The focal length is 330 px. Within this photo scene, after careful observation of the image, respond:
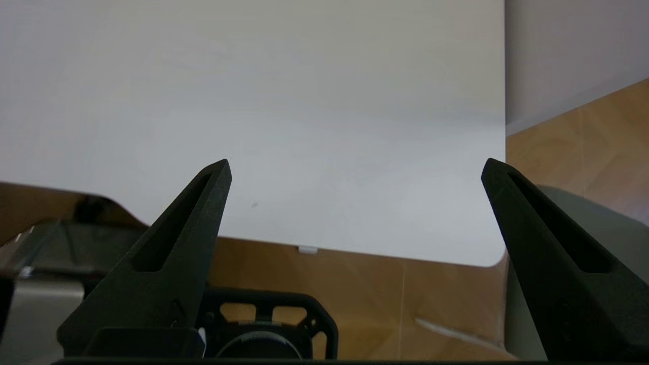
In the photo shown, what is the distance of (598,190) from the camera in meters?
1.247

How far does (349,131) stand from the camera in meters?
0.373

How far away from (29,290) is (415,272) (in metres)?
0.950

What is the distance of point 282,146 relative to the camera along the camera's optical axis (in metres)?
0.349

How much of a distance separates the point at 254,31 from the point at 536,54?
0.354m

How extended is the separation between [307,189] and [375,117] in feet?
0.398

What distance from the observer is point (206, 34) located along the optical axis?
1.173 ft

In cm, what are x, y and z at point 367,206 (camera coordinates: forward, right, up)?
(35.8, 4.6, -2.4)

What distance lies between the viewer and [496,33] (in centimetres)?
46.9

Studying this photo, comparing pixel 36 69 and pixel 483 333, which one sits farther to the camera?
pixel 483 333

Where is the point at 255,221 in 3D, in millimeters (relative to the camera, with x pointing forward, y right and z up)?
(324, -69, -37)

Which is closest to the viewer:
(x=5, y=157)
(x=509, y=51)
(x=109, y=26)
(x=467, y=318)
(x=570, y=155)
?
(x=5, y=157)

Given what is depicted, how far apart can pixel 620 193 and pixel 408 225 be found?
4.589ft

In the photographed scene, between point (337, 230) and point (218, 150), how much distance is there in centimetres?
14.7

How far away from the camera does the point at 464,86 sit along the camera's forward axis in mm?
431

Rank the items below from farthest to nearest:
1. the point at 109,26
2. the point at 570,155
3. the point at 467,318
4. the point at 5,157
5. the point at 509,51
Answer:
the point at 570,155 > the point at 467,318 > the point at 509,51 > the point at 109,26 > the point at 5,157

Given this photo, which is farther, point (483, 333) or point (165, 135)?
point (483, 333)

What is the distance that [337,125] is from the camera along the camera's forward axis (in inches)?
14.61

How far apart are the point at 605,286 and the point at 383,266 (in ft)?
3.166

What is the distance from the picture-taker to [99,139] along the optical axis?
0.306 meters

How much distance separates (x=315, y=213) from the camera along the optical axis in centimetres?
34.2

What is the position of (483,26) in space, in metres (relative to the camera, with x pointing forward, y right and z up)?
(0.467, 0.227, 0.227)

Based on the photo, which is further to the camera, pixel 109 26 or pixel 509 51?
pixel 509 51
